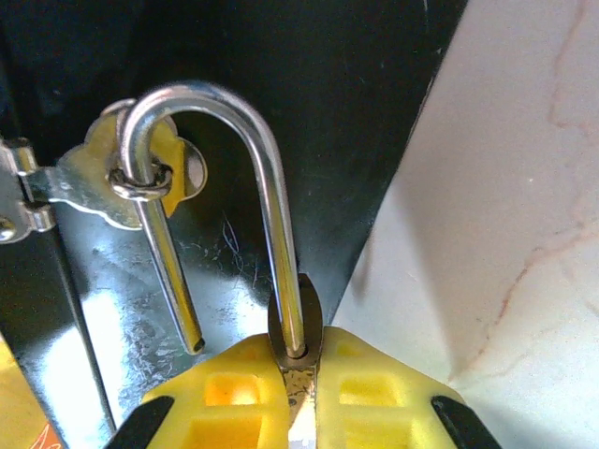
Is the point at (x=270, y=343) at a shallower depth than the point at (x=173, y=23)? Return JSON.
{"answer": false}
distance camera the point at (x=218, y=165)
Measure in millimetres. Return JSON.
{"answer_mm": 82}
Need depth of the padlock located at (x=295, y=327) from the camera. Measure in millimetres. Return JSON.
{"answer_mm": 81}
